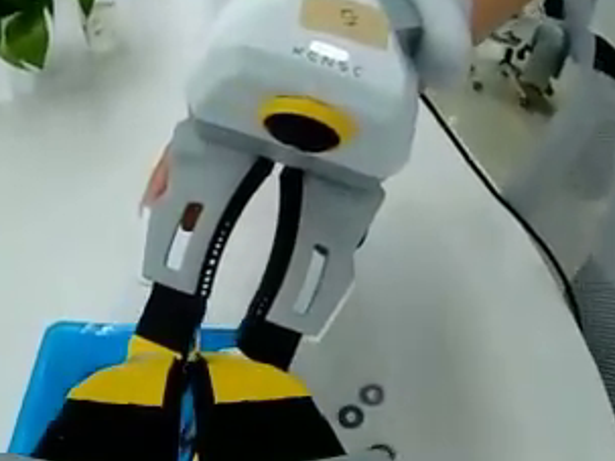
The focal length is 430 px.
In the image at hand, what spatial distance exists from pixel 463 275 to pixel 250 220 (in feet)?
0.615

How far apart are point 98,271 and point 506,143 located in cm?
216.2

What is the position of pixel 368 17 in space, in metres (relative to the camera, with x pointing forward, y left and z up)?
(0.110, -0.020, 0.058)

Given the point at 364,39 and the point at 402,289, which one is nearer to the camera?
the point at 364,39

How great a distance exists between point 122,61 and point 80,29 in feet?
0.881

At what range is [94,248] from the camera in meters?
0.313

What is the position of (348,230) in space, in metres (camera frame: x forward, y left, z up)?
(0.168, -0.016, 0.000)

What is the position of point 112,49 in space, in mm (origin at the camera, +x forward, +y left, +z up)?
(635, 329, 313)

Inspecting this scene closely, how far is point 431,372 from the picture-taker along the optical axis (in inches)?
10.71

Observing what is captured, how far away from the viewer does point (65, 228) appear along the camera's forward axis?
1.060 feet

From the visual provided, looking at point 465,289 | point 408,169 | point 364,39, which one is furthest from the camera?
point 408,169

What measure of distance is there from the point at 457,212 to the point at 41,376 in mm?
363

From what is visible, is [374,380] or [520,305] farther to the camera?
[520,305]

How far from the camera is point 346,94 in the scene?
0.106 metres

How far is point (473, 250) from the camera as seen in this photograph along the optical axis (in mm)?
361

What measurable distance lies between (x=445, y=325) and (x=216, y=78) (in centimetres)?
25.8

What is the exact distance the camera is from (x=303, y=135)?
0.396 feet

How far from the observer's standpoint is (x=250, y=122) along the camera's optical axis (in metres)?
0.121

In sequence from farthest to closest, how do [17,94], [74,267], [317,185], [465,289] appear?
[17,94] > [465,289] > [74,267] > [317,185]

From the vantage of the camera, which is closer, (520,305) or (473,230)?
(520,305)

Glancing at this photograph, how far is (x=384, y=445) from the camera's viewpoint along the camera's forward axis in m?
0.233

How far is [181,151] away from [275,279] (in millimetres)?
61

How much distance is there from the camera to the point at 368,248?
0.352 m
